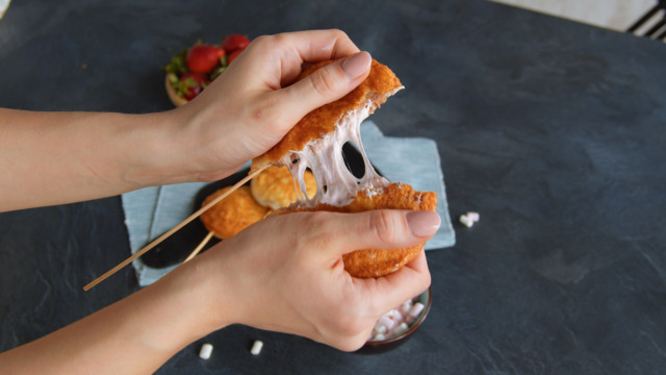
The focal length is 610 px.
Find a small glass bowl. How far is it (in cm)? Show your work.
Location: (404, 335)
Edges: (362, 353), (431, 302)
Apparent size = sqrt((431 - 362)^2 + (353 - 302)^2) = 86 px
True size ≈ 5.8 cm
Depth = focal length * true size / apparent size = 610 * 5.8 / 86 = 41.1 cm
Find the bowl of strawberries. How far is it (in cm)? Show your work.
Location: (200, 67)
Edges: (167, 92), (245, 35)
Apparent size = sqrt((245 - 167)^2 + (92 - 35)^2) = 97 px
True size ≈ 9.2 cm
Depth = focal length * true size / apparent size = 610 * 9.2 / 97 = 57.9 cm
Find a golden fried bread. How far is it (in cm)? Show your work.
Location: (335, 175)
Edges: (314, 65), (383, 275)
Apparent size = sqrt((383 - 314)^2 + (275 - 65)^2) = 221 px
True size ≈ 13.3 cm
Depth = focal length * true size / apparent size = 610 * 13.3 / 221 = 36.7 cm
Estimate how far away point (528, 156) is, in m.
0.573
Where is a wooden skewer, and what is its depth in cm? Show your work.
Location: (173, 229)
Edges: (83, 290), (269, 165)
Apparent size = sqrt((269 - 83)^2 + (290 - 165)^2) = 224 px
True size ≈ 12.5 cm
Depth = focal length * true size / apparent size = 610 * 12.5 / 224 = 34.0 cm
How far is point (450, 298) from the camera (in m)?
0.484
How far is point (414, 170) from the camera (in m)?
0.548
